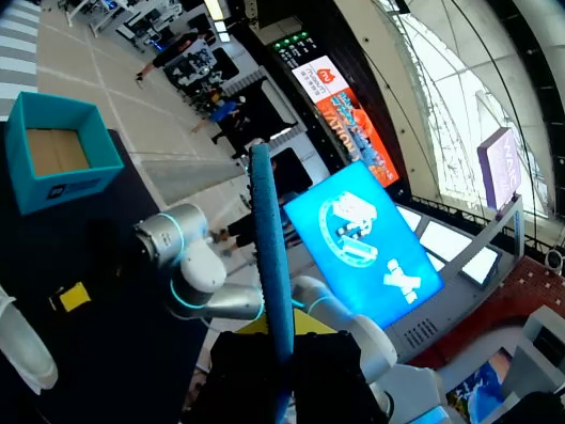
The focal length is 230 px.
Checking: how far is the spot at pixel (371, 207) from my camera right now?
139 cm
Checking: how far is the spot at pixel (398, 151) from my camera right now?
674 cm
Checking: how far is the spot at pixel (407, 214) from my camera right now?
413 cm
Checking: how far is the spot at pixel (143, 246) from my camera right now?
34 cm
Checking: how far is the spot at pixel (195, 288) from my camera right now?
39 cm
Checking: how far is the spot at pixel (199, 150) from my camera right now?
476 cm
